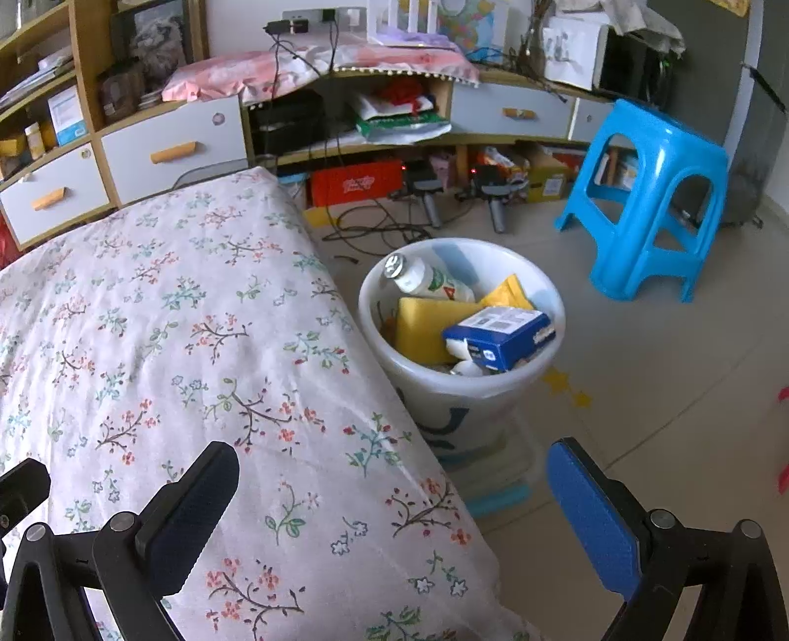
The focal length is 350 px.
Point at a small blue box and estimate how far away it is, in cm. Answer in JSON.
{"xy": [499, 337], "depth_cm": 26.1}
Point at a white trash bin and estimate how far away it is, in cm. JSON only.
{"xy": [464, 417], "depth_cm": 29.8}
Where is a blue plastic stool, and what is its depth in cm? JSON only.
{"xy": [620, 266], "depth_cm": 72.6}
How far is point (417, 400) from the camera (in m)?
0.28
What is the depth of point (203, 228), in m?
0.36
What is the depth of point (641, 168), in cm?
58.9
